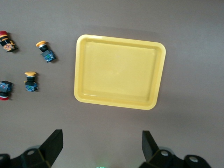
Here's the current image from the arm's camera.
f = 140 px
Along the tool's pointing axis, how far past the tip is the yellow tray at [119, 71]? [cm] 40.0
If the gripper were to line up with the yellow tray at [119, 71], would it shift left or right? right
